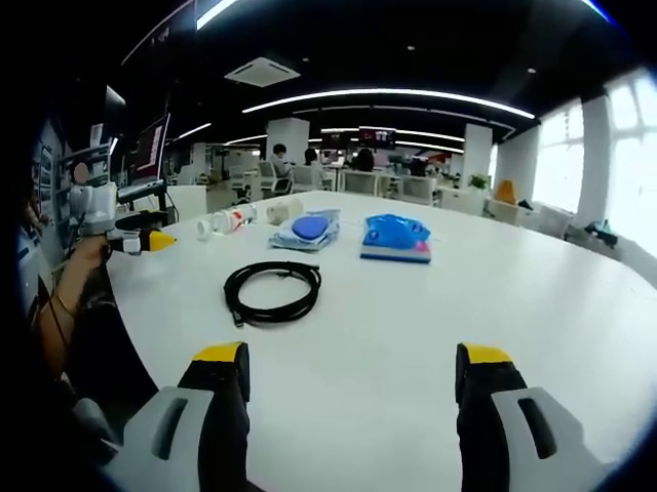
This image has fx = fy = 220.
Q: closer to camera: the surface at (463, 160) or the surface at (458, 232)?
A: surface at (458, 232)
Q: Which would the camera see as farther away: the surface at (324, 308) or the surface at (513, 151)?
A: surface at (513, 151)
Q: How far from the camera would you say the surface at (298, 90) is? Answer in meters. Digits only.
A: 3.86
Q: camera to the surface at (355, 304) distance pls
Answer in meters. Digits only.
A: 0.26
